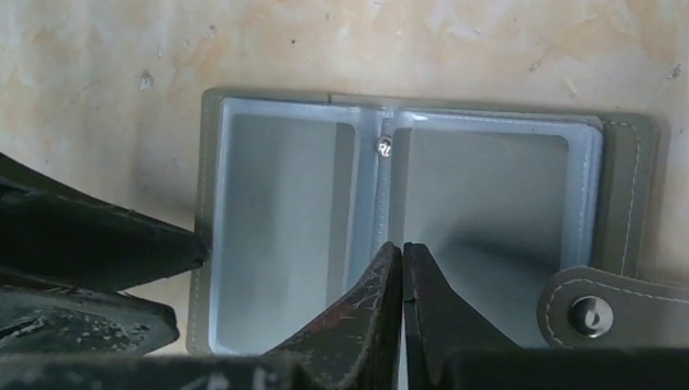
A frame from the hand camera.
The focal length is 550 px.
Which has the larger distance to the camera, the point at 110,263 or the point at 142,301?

point at 110,263

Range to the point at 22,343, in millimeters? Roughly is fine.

175

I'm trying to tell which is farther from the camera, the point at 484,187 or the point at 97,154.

point at 97,154

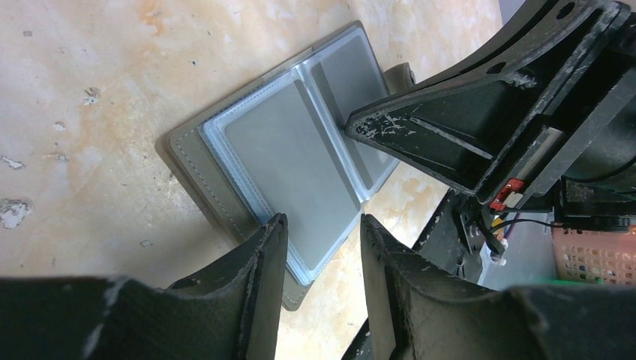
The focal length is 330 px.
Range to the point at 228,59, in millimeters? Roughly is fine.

150

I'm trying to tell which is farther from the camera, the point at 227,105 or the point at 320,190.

point at 320,190

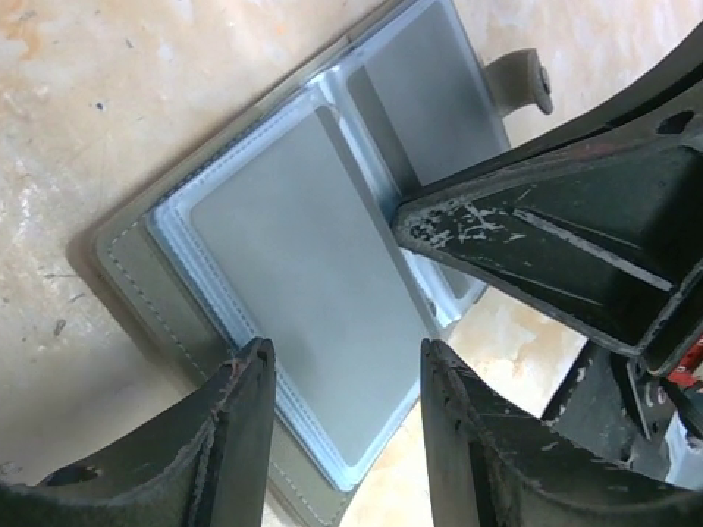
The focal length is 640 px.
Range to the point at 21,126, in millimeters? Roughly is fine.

126

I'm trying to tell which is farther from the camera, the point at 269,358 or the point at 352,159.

point at 352,159

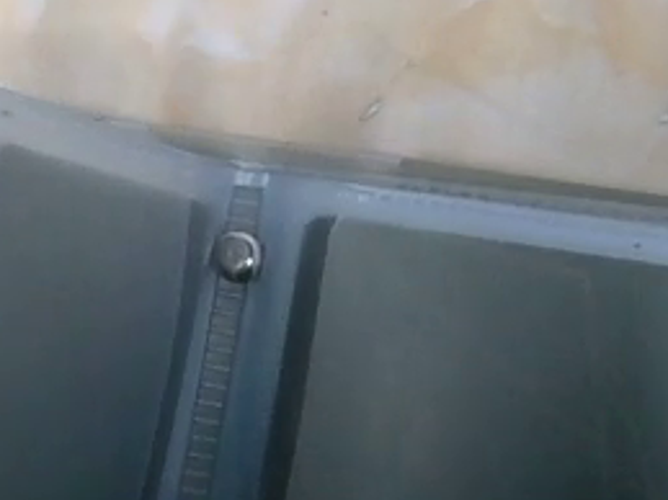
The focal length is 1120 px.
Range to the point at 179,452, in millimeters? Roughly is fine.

145

